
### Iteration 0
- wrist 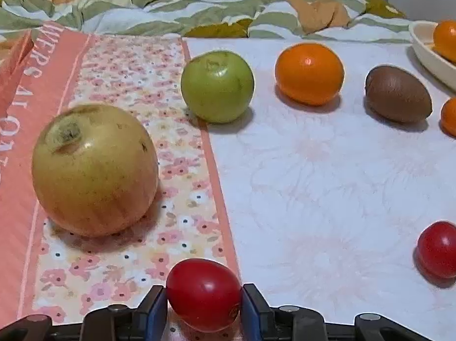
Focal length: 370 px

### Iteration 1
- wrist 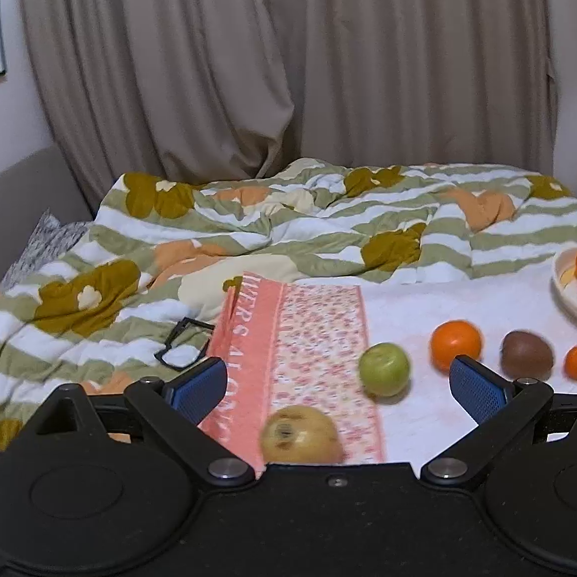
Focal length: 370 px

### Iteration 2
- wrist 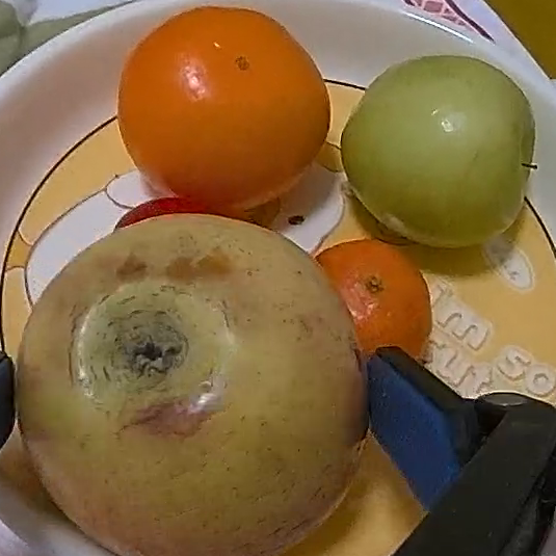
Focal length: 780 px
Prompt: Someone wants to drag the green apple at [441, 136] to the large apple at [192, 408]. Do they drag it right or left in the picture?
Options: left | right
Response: left

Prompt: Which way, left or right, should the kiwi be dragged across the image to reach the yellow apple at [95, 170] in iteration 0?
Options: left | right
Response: left

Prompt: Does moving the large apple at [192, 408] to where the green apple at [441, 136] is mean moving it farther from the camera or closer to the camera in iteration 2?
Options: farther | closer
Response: farther

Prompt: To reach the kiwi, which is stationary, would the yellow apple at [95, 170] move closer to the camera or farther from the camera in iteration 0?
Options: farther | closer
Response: farther

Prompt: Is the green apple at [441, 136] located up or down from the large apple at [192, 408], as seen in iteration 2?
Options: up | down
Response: up

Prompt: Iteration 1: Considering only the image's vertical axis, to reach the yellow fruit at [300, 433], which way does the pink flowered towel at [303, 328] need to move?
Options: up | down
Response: down

